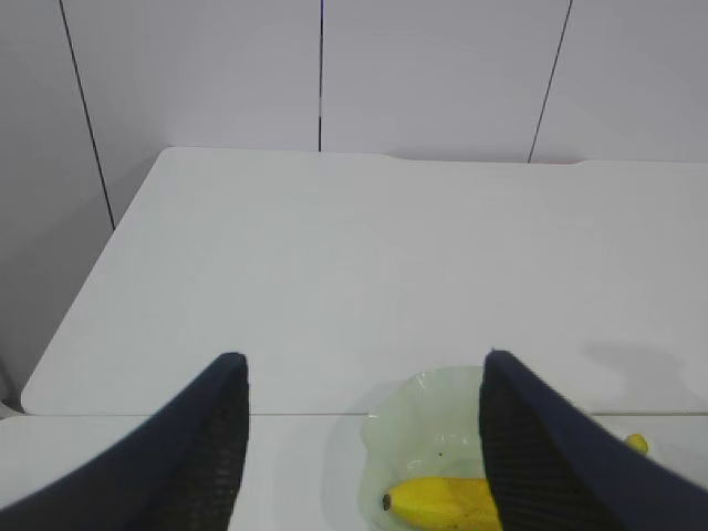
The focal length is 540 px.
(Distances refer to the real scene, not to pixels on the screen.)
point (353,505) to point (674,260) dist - 58.1 cm
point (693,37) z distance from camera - 89.8 cm
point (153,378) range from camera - 53.4 cm
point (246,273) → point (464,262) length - 28.6 cm
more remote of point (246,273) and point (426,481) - point (246,273)
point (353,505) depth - 44.1 cm
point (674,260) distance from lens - 76.3 cm
